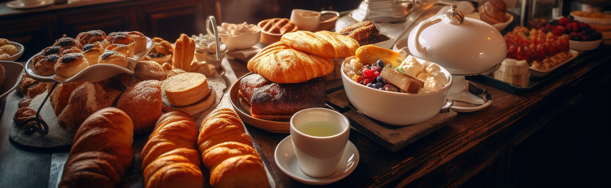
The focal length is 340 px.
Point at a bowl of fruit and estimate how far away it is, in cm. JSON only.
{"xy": [394, 85], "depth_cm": 58.9}
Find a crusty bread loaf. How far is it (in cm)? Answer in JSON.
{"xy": [281, 97], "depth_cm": 69.5}
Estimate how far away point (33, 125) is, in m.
0.682
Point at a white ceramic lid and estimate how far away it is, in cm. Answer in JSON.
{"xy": [457, 43], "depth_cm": 70.2}
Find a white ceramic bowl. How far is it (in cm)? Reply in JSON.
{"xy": [395, 102], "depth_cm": 57.8}
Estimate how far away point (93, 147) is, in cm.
54.8
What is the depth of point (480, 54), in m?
0.697
